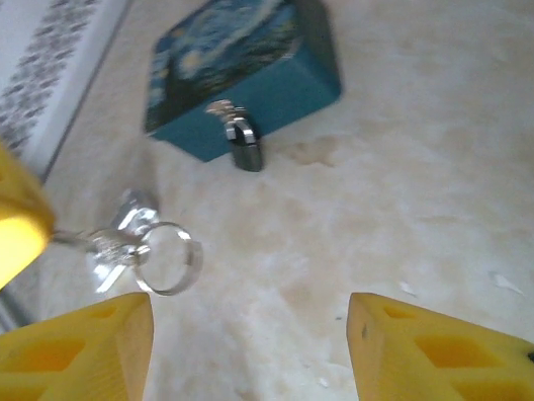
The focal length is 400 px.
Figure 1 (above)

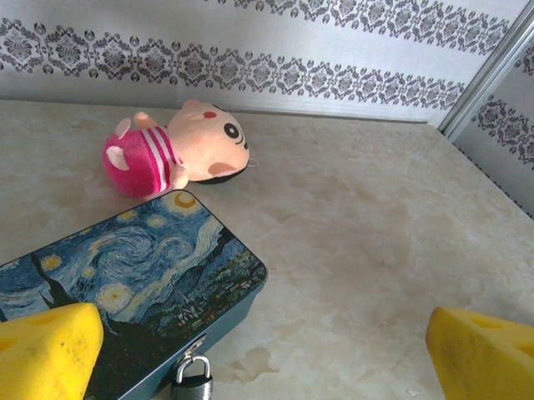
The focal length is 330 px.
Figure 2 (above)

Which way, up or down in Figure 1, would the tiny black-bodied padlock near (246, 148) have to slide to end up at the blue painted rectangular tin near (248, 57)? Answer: up
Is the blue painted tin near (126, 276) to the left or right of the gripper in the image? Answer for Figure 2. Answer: left
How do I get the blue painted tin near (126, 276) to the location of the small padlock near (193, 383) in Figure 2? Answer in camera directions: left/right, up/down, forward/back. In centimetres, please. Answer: 5.0 to the right / 8.3 down / 0.2 forward
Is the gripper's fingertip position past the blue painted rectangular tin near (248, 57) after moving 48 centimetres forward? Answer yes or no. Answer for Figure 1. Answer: Yes
